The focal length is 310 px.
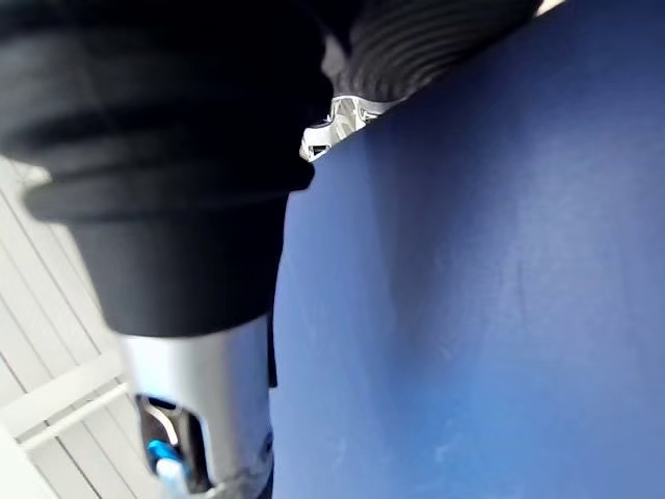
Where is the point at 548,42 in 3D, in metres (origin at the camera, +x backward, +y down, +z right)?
(-0.128, -0.091, 0.094)

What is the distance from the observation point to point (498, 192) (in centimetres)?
15.6

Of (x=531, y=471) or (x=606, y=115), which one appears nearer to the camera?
(x=606, y=115)

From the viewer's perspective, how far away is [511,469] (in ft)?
0.561

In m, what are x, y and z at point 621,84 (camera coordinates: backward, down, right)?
(-0.112, -0.066, 0.111)

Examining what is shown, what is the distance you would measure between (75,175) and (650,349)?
0.234m

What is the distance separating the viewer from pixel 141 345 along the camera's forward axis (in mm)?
144

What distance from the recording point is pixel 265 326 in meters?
0.157

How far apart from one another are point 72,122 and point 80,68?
0.157ft

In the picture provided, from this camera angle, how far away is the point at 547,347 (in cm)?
15.4

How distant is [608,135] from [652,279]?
57 millimetres

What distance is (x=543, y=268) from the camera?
0.487 feet

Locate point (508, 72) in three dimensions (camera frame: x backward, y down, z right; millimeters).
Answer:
(-142, -87, 85)

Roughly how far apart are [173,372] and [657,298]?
0.201 m

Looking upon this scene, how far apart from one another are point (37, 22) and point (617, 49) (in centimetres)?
17.2

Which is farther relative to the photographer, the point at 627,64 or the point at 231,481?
the point at 231,481

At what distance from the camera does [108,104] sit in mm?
107

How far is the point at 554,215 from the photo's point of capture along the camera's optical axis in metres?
0.140

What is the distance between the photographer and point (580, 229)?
13.3cm

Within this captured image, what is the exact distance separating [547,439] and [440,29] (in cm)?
21.1

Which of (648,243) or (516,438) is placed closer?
(648,243)
